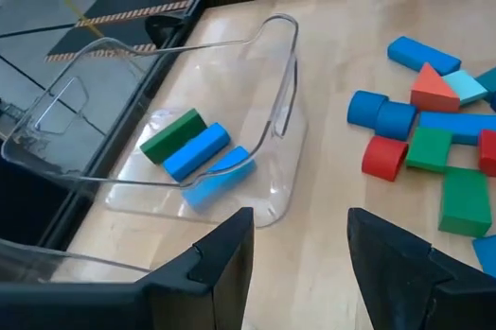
Q: In the picture, is the long green block at (465, 217) further left or further right than the short blue block at (212, 140)?
A: right
Q: Would you say the short blue block at (212, 140) is closer to the viewer than the long green block at (465, 217), or farther from the viewer?
A: farther
Q: with the short blue block at (212, 140) as reference, is the long green block at (465, 217) up or down in the image
A: down
Q: The gripper's maximum opening is 15 millimetres. Is the short blue block at (212, 140) too wide to go between the fingers? Answer yes or no.
A: yes
